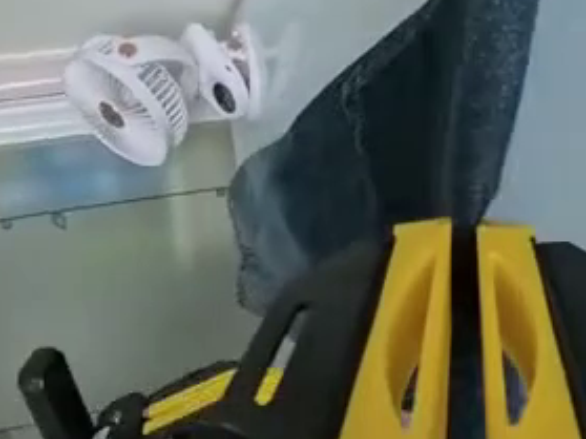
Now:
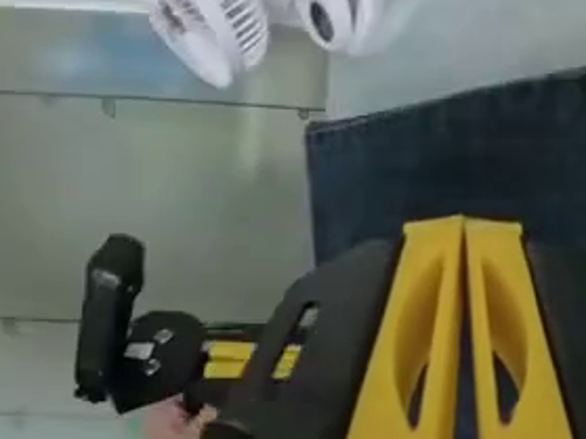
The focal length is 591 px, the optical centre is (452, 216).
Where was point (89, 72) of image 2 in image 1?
[38, 195]
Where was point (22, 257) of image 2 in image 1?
[5, 370]
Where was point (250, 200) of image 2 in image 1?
[186, 284]
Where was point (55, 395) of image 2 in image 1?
out of view
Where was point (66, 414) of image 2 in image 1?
out of view
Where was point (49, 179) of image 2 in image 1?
[18, 294]
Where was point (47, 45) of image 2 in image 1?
out of view
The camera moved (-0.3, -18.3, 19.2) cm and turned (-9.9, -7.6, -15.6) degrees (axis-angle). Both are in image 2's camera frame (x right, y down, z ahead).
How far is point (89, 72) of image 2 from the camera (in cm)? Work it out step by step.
In image 1: (38, 195)
Lens distortion: too large to triangulate
Depth: about 91.8 cm
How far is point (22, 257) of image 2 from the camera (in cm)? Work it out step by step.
In image 1: (5, 370)
Lens distortion: too large to triangulate
Depth: about 93.9 cm
